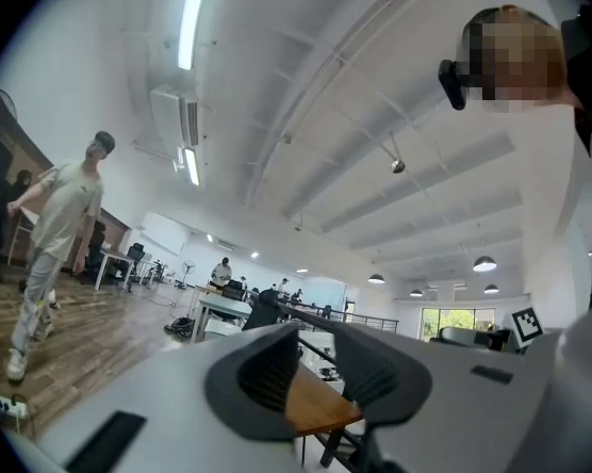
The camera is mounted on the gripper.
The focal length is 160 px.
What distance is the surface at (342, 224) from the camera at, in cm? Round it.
Estimated at 465 cm.
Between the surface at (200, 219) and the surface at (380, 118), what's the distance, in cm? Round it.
Around 472 cm, point to point.
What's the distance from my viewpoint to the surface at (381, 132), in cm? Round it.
Close to 204 cm.
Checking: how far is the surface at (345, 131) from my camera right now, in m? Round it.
That's 2.25 m.
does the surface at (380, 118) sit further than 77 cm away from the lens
yes
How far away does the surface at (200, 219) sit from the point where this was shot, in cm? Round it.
About 425 cm.
